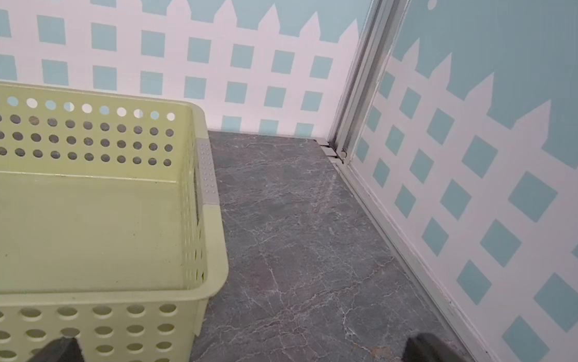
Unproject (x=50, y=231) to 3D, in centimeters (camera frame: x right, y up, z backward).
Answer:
(-19.2, -3.8, -25.7)

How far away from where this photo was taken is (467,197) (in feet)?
1.266

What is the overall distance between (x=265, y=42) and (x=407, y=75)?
19.4 cm

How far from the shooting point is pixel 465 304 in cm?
38.6

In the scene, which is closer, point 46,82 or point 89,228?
point 89,228

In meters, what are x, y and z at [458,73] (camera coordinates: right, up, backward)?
(0.179, 0.109, -0.399)

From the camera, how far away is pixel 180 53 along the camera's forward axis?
0.453 m

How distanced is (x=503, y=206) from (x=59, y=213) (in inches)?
15.65

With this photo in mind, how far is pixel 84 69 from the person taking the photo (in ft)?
1.386

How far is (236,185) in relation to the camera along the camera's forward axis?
1.256 ft

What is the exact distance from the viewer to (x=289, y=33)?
0.490 m

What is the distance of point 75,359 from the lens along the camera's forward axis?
89 millimetres

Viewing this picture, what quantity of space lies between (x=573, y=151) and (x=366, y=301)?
0.191 m

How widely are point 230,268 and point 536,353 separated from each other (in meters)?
0.260

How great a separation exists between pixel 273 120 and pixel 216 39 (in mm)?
148

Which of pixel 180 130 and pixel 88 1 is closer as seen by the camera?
pixel 180 130

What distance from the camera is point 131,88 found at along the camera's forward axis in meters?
0.454

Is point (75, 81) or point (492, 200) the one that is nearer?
point (492, 200)

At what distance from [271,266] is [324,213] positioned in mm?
104

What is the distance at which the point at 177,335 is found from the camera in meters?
0.177

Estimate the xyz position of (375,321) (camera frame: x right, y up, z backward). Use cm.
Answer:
(6.5, -10.2, -28.8)

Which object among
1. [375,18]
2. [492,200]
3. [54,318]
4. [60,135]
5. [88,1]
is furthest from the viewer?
[375,18]

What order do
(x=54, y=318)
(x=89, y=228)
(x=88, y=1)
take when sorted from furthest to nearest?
1. (x=88, y=1)
2. (x=89, y=228)
3. (x=54, y=318)
